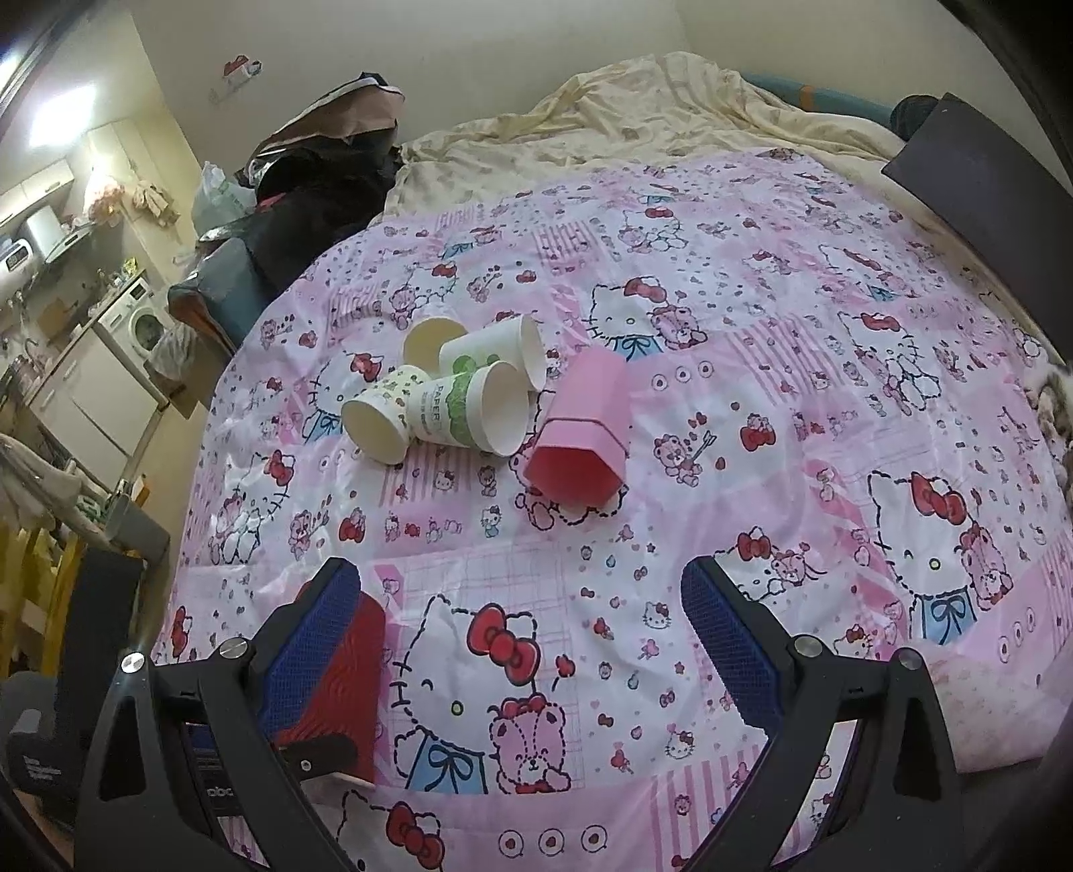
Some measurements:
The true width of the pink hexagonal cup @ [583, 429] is 6 cm.
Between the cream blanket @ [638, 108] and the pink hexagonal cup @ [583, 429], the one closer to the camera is the pink hexagonal cup.
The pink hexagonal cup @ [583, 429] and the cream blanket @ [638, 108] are 131 cm apart.
